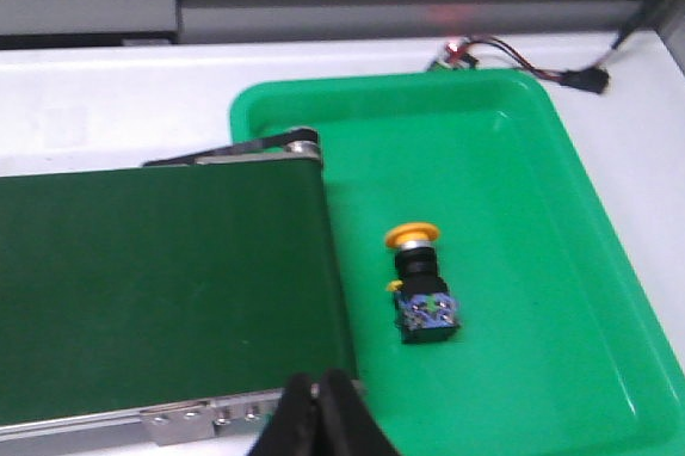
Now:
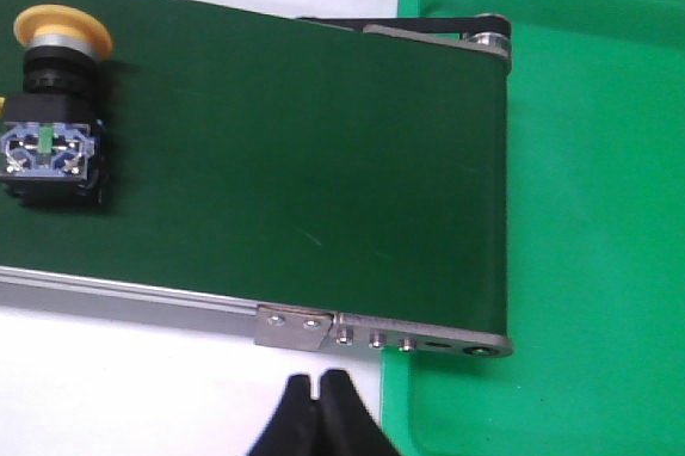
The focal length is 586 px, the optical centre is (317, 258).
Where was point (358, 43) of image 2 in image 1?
[191, 174]
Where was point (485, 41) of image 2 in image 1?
[298, 149]
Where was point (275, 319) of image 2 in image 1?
[158, 420]
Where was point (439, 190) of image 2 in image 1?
[280, 275]
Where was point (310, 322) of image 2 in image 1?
[190, 414]
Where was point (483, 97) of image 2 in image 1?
[303, 193]
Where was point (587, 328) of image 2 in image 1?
[447, 357]
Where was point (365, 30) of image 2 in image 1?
[196, 163]
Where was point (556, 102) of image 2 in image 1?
[382, 177]
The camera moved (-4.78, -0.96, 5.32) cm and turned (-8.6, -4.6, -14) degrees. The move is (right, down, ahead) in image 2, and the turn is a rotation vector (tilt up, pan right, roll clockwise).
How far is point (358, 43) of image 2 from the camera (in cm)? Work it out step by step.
Match in image 1: (191, 174)
Lens distortion: small
With the camera's turn undone = (191, 174) rotated by (8.6, 4.6, 14) degrees = (271, 61)
Parallax in x = 271 - 358 = -87 px
Pixels from centre = 271 - 317 = -46 px
Depth = (focal length * move right - pixels from centre * move ahead) / parallax = (586 * (-4.78) - (-46) * 5.32) / (-87) = (-2801.08 - (-244.72)) / (-87) = -2556.36 / (-87) = 29.4 cm
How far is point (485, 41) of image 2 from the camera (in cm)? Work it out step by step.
Match in image 1: (298, 149)
Lens distortion: small
With the camera's turn undone = (298, 149) rotated by (8.6, 4.6, 14) degrees = (384, 60)
Parallax in x = 384 - 485 = -101 px
Pixels from centre = 384 - 317 = 67 px
Depth = (focal length * move right - pixels from centre * move ahead) / parallax = (586 * (-4.78) - 67 * 5.32) / (-101) = (-2801.08 - 356.44) / (-101) = -3157.52 / (-101) = 31.3 cm
